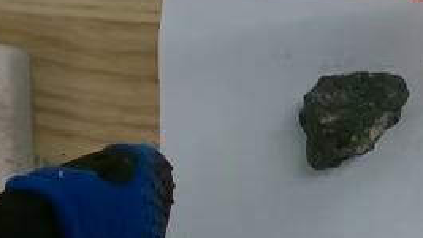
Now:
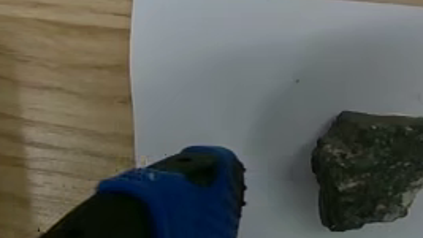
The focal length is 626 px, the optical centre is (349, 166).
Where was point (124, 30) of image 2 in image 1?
[154, 24]
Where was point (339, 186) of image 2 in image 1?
[322, 120]
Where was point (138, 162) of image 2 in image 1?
[162, 128]
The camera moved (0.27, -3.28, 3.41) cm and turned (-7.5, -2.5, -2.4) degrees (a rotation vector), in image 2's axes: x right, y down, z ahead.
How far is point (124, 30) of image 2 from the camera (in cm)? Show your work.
In image 1: (154, 24)
Lens distortion: small
Corrected for the turn = (154, 24) rotated by (7.5, 2.5, 2.4) degrees = (184, -71)
Disparity in y = -71 − 30 = -101 px
Pixels from centre = -71 − 166 = -237 px
Depth = (focal length × move down − pixels from centre × move ahead) ÷ disparity = (626 × (-3.28) − (-237) × 3.41) ÷ (-101) = (-2053.28 − (-808.17)) ÷ (-101) = -1245.11 ÷ (-101) = 12.3 cm
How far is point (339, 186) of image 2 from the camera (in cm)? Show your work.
In image 1: (322, 120)
Lens distortion: small
Corrected for the turn = (322, 120) rotated by (7.5, 2.5, 2.4) degrees = (353, 36)
Disparity in y = 36 − 186 = -150 px
Pixels from centre = 36 − 166 = -130 px
Depth = (focal length × move down − pixels from centre × move ahead) ÷ disparity = (626 × (-3.28) − (-130) × 3.41) ÷ (-150) = (-2053.28 − (-443.3)) ÷ (-150) = -1609.98 ÷ (-150) = 10.7 cm
